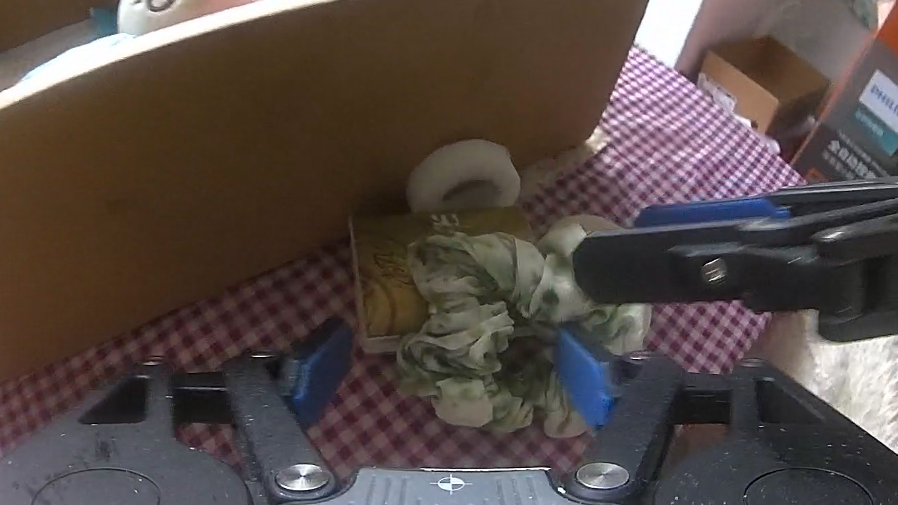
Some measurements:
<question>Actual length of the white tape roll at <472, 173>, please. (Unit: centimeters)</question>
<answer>4.6</answer>
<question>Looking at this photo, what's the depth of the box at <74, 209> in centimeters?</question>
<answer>11.9</answer>
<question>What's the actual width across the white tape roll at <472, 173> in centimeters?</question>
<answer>2.8</answer>
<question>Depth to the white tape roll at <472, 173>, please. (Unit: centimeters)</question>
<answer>20.5</answer>
